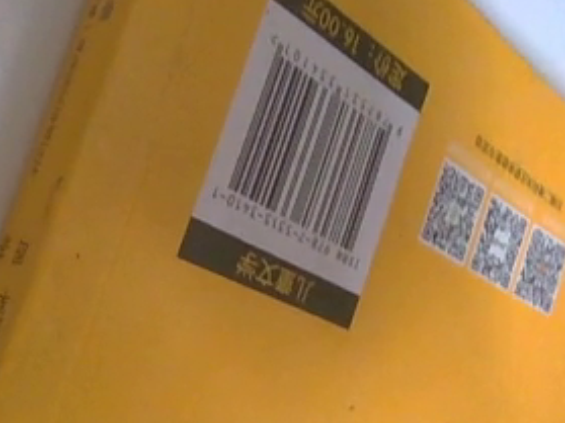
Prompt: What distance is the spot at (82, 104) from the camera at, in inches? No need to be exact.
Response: 4

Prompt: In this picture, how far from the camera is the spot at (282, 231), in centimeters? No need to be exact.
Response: 11

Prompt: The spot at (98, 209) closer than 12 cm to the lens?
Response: yes

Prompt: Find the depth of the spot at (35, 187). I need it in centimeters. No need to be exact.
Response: 9

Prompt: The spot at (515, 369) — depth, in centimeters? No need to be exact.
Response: 15

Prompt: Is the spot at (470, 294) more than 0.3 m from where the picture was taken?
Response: no

